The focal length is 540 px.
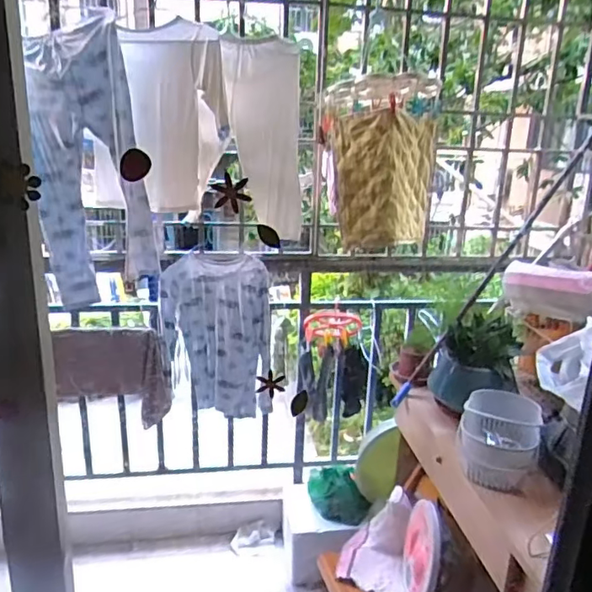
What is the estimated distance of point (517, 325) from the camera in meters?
1.867

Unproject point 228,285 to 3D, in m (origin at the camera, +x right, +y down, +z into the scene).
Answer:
(-0.235, -0.038, 1.889)

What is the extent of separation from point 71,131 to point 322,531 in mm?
1635

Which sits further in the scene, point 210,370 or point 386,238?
point 210,370

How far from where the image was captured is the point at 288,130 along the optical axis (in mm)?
1804

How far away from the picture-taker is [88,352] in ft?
6.782

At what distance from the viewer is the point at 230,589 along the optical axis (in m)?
2.066

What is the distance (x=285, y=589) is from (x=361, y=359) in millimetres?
926

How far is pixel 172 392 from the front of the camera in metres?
2.118

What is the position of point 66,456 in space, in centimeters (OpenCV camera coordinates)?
(-94.4, 66.1, 222.0)

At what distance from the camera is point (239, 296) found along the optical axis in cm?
188.7

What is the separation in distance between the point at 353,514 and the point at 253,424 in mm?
543

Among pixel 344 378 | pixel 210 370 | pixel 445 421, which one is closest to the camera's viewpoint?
pixel 445 421

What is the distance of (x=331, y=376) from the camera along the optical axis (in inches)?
85.84

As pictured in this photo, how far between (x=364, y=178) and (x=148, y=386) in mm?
1159

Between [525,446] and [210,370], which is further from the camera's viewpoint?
[210,370]

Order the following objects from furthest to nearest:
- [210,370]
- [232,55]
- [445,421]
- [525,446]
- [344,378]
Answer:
[344,378] > [210,370] > [232,55] > [445,421] > [525,446]

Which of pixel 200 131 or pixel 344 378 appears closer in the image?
pixel 200 131

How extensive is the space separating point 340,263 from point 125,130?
870mm

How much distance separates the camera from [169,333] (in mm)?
2019

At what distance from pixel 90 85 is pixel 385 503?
1.682m

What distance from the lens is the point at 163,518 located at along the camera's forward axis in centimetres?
229.3

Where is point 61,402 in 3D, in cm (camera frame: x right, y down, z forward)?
(-92.1, 41.8, 213.0)
